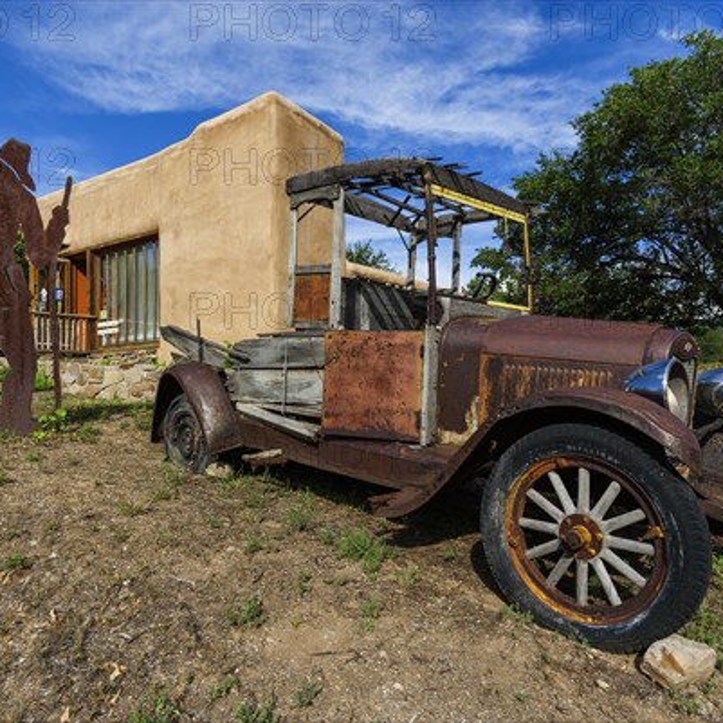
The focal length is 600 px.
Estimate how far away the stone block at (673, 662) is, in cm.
237.3
